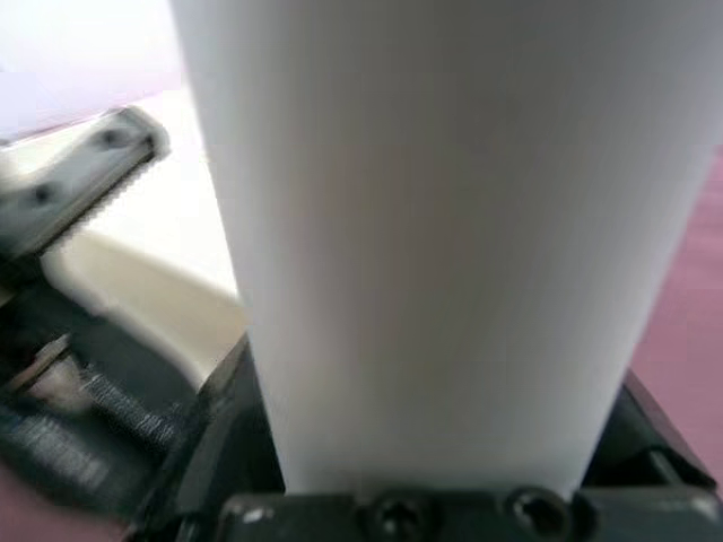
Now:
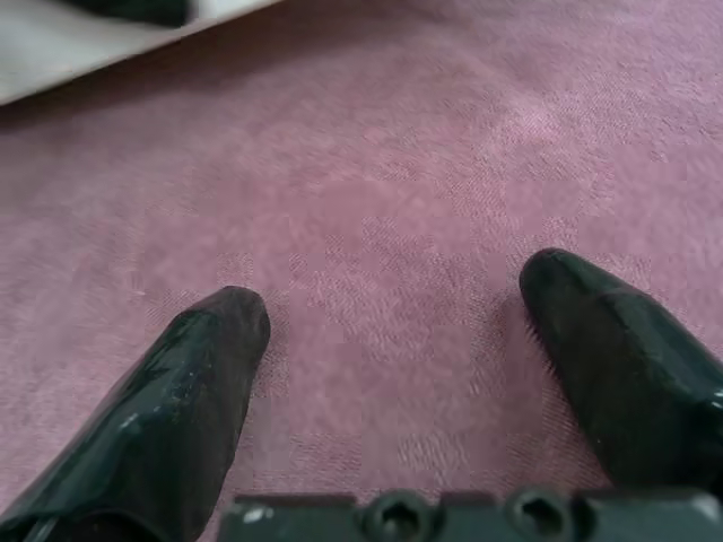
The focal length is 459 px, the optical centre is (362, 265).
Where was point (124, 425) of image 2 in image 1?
on the gripper
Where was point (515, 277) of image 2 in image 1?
out of view
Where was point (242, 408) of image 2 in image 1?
on the gripper
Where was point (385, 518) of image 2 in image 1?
on the gripper
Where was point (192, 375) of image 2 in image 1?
on the gripper
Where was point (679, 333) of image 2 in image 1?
on the gripper
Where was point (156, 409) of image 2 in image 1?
on the gripper
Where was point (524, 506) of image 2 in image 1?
on the gripper
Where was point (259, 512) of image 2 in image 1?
on the gripper
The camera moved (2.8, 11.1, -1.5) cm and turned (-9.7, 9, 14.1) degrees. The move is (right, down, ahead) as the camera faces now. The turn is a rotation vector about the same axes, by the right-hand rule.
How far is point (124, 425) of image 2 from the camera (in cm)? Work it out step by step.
In image 1: it moves with the camera, so can't triangulate
Depth: about 5.7 cm
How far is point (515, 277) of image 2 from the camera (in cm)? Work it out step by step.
In image 1: out of view, so can't triangulate
Depth: about 11.3 cm
